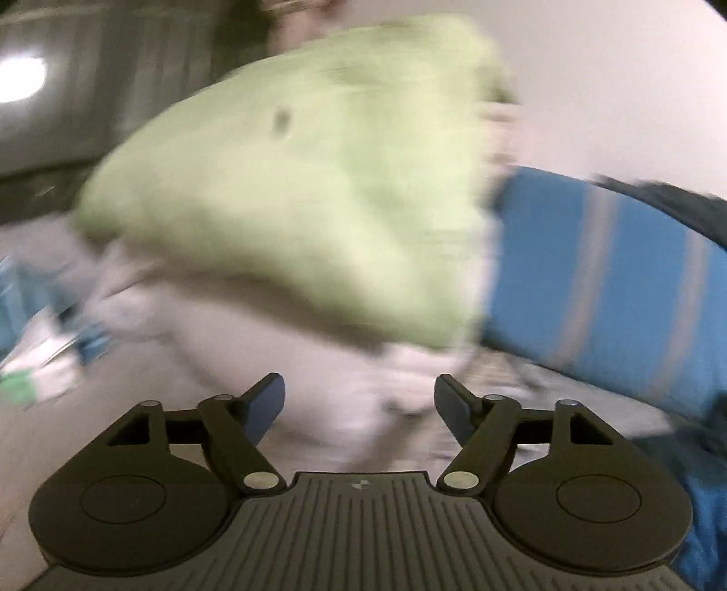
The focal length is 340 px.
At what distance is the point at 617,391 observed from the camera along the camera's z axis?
0.46 meters

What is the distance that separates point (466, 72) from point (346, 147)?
18.8 centimetres

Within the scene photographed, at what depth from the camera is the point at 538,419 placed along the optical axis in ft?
0.28

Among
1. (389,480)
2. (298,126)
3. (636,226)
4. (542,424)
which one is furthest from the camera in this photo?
(636,226)

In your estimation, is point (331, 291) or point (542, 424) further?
point (331, 291)

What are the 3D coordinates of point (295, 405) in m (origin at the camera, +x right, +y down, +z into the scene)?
(-0.066, 0.104, 0.326)

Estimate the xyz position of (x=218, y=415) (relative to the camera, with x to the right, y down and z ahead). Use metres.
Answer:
(-0.041, 0.033, 0.088)

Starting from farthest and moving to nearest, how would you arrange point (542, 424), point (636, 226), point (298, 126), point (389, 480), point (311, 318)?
point (636, 226) → point (311, 318) → point (298, 126) → point (542, 424) → point (389, 480)

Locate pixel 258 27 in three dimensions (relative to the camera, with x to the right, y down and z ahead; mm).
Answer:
(-405, -1101, 958)

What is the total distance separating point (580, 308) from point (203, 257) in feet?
1.74

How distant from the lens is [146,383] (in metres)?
0.40

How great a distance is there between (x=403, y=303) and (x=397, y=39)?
291 millimetres

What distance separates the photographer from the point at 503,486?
0.06 metres

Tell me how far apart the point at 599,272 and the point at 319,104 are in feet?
1.58

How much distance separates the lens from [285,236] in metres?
0.22

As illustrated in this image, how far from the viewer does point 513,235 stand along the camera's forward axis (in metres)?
0.51

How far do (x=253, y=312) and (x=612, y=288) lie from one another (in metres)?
0.53

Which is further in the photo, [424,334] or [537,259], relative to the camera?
[537,259]

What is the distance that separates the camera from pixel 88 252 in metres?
0.55

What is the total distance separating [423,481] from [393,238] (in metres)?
0.20

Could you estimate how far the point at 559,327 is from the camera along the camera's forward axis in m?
0.48

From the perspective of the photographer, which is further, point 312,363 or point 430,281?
point 312,363

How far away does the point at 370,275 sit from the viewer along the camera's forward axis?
23.6 centimetres
